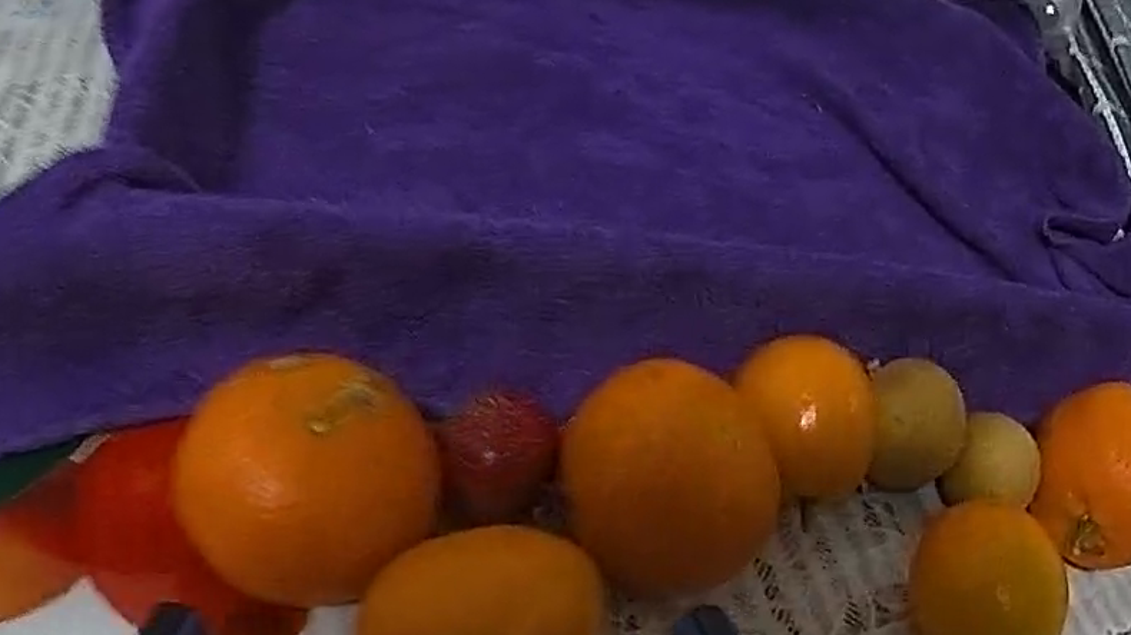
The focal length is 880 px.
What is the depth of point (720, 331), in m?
0.163
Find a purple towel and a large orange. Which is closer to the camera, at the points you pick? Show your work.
Purple towel: at (457, 140), depth ≈ 22.5 cm
Large orange: at (307, 471), depth ≈ 12.5 cm
Compare the depths: 12.5 < 22.5
Answer: large orange
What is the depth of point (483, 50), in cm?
26.2
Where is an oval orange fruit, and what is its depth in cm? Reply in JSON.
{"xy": [1110, 496], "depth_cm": 14.9}
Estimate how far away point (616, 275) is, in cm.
15.5
